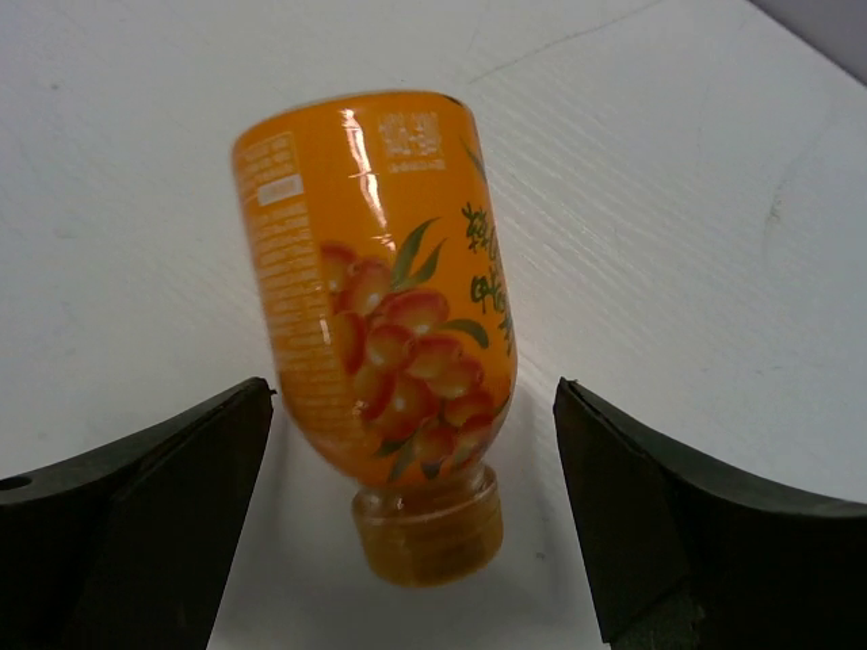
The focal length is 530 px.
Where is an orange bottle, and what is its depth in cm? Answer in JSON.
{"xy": [362, 188], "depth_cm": 10.7}
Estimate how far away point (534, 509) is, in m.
0.170
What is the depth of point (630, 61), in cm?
19.3
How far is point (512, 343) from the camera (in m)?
0.132
